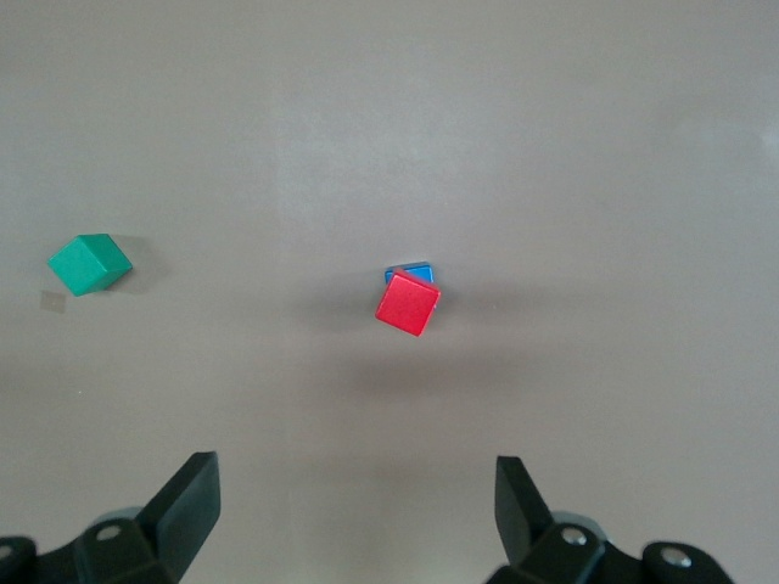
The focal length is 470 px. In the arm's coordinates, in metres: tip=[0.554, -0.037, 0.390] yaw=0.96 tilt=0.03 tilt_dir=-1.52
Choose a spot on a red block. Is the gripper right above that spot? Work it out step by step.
Red block: at (407, 303)
Where the gripper would land: (386, 314)
Gap right in the image ≈ 0.021 m
Gap up in the image ≈ 0.011 m
Image right, in the arm's axes = (cos(yaw), sin(yaw)) = (cos(0.96), sin(0.96)) = (0.574, 0.819)
Image up, in the arm's axes = (-sin(yaw), cos(yaw)) = (-0.819, 0.574)
Move = gap right × image right + gap up × image up = 0.021 × (0.574, 0.819) + 0.011 × (-0.819, 0.574) = (0.003, 0.024) m
New position = tip + move = (0.554, -0.037) + (0.003, 0.024) = (0.557, -0.013) m
Distance to move = √(0.003² + 0.024²) = 0.024 m
Lined up (within 0.02 m)? 0.024 ≥ 0.02, so no
